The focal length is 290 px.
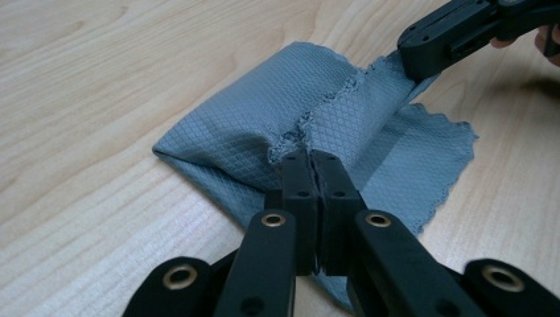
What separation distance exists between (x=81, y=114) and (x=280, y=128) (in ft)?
0.361

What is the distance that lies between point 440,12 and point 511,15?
0.031 metres

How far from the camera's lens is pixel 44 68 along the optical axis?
167 millimetres

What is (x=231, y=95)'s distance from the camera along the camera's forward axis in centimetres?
13.5

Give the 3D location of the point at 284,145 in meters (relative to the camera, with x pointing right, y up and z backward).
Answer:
(0.002, 0.005, -0.106)

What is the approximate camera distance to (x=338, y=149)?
11.1 cm

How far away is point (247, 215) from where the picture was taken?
11.4cm

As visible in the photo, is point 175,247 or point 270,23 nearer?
point 175,247

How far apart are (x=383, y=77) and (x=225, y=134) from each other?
0.081 m

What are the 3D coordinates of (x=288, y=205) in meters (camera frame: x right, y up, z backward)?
(0.002, -0.012, -0.075)

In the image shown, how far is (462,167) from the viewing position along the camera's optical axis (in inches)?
6.05

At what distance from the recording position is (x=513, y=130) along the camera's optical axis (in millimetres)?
177

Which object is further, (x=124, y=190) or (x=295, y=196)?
(x=124, y=190)

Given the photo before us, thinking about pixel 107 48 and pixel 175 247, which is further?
pixel 107 48

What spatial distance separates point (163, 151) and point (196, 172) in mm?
26

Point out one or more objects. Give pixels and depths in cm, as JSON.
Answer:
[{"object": "cloth", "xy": [264, 111], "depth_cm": 12.7}]

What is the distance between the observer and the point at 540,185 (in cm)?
15.3

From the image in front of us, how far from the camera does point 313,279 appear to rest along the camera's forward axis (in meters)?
0.103
